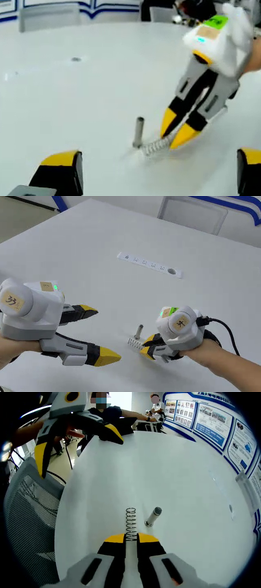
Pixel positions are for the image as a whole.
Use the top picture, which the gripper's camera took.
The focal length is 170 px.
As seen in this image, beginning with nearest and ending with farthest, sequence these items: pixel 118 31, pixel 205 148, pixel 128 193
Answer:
pixel 128 193 → pixel 205 148 → pixel 118 31

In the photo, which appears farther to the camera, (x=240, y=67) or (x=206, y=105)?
(x=206, y=105)

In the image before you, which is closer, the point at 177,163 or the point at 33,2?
the point at 177,163

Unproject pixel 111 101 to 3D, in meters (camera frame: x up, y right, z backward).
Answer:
(-0.009, -0.042, -0.364)

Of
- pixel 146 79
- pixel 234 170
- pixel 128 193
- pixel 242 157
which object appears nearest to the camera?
pixel 242 157

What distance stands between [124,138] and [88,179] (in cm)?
9.8

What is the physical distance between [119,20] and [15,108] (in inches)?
97.94

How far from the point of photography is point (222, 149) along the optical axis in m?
0.262

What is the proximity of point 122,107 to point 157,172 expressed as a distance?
161 millimetres

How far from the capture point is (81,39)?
2.423 feet

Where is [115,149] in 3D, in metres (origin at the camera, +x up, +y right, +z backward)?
(-0.084, -0.025, -0.260)

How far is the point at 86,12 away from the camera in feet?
6.778

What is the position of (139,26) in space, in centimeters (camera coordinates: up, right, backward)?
(52.3, 5.7, -114.4)

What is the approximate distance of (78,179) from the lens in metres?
0.091

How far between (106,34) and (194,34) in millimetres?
746

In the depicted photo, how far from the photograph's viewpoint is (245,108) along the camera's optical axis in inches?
14.40

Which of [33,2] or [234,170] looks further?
[33,2]

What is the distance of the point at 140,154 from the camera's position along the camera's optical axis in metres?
0.256

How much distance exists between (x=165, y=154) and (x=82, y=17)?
7.537 feet

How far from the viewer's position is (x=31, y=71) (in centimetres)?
43.5

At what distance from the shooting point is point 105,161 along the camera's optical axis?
0.241 m

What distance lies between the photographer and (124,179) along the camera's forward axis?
21.6cm

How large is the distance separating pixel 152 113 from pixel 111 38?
1.866 ft
